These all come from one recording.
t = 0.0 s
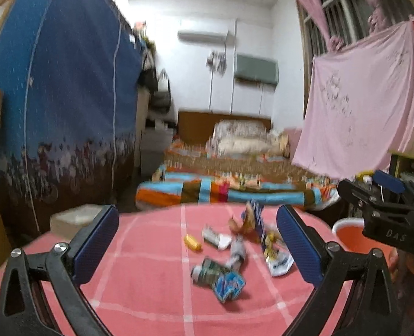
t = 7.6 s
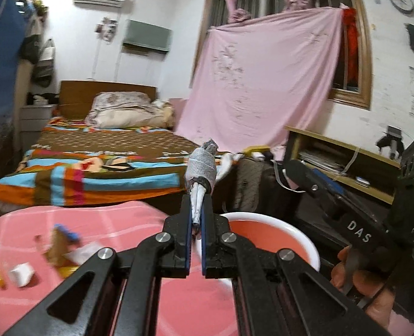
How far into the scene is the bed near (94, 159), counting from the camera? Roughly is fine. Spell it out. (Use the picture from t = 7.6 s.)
eighty-four centimetres

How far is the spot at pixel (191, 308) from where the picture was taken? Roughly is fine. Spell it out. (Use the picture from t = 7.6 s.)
seventeen centimetres

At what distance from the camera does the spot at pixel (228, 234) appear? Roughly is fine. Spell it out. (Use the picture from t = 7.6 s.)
eight centimetres

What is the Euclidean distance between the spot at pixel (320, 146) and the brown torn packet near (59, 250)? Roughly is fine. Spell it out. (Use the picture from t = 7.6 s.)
ninety-eight centimetres

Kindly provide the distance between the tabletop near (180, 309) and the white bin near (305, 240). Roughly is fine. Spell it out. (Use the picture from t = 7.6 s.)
thirty-five centimetres

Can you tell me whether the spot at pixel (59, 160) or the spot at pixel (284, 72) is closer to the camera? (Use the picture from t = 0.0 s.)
the spot at pixel (59, 160)

